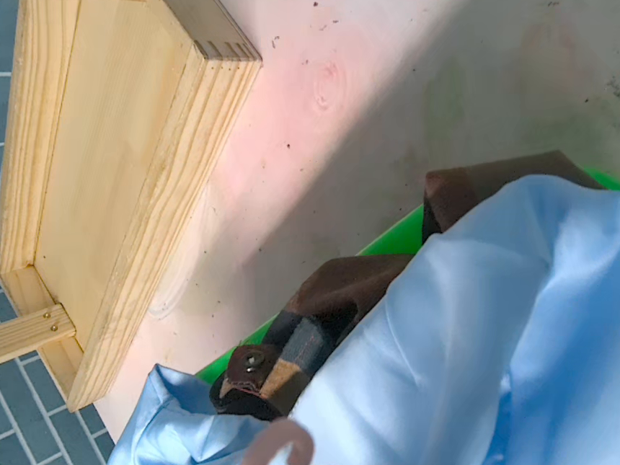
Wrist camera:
From where the camera stands, is the surface at (x=28, y=325) or the surface at (x=136, y=39) closer?
surface at (x=136, y=39)
How far would I have to move to get from the surface at (x=136, y=39) to the surface at (x=94, y=315) in a straight line? I need it in cm.
37.4
Tell me the distance from the viewpoint to the surface at (x=21, y=247). I need it in cm.
75.2
